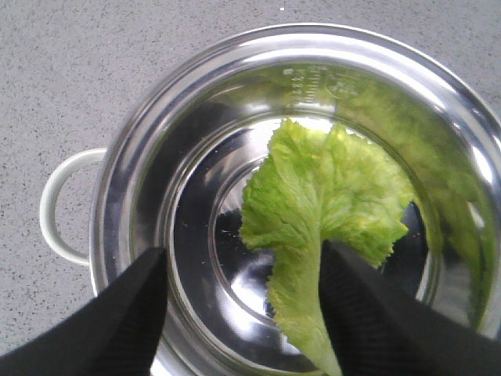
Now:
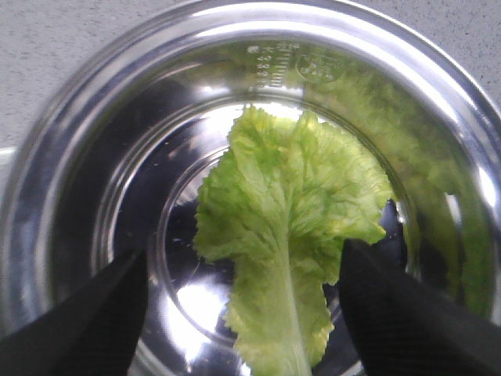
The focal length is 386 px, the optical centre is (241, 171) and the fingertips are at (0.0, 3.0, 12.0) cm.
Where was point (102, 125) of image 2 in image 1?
[168, 133]
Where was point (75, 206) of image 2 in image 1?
[148, 196]
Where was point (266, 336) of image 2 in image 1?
[301, 310]
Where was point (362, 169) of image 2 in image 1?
[387, 175]
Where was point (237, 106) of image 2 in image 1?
[276, 120]
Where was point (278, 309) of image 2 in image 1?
[311, 289]
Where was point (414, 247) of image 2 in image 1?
[436, 246]
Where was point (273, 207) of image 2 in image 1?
[307, 205]
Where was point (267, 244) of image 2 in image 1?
[302, 235]
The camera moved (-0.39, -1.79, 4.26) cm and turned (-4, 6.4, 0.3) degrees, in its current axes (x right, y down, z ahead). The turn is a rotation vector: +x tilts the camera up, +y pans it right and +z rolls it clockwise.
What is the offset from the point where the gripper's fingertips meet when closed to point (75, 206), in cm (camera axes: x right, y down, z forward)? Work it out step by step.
Same point in image 1: (148, 196)
Lens distortion: small
Without the rotation = (148, 196) rotated by (4, -6.4, -0.3) degrees = (101, 170)
Shift in y = 170 - 206 = -36 px
Pixels from centre = 170 - 171 = -1 px
Depth = (focal length · move down - pixels from centre · move ahead) / shift = (386 · (-1.79) - (-1) · 4.26) / (-36) = (-690.94 - (-4.26)) / (-36) = -686.68 / (-36) = 19.1 cm
Right of the camera = (x - centre x) · depth / focal length = (75 - 241) · 19.1 / 386 = -8.2 cm
Down from the camera = (y - centre y) · depth / focal length = (206 - 171) · 19.1 / 386 = 1.7 cm
Offset = (right, down, depth) - fingertips = (-8.2, 1.7, 19.1) - (0.0, 3.0, 12.0) = (-8.2, -1.3, 7.1) cm
Is that point where the fingertips would close? no
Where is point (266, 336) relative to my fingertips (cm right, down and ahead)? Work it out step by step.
Same point in image 1: (301, 310)
Lens distortion: small
Without the rotation = (301, 310) rotated by (4, -6.4, -0.3) degrees = (257, 279)
Shift in y = 279 - 336 = -57 px
Pixels from centre = 279 - 171 = 108 px
Depth = (focal length · move down - pixels from centre · move ahead) / shift = (386 · (-1.79) - 108 · 4.26) / (-57) = (-690.94 - 460.08) / (-57) = -1151.02 / (-57) = 20.2 cm
Right of the camera = (x - centre x) · depth / focal length = (266 - 241) · 20.2 / 386 = 1.3 cm
Down from the camera = (y - centre y) · depth / focal length = (336 - 171) · 20.2 / 386 = 8.6 cm
Offset = (right, down, depth) - fingertips = (1.3, 8.6, 20.2) - (0.0, 3.0, 12.0) = (1.3, 5.6, 8.2) cm
Is that point where the fingertips would close? no
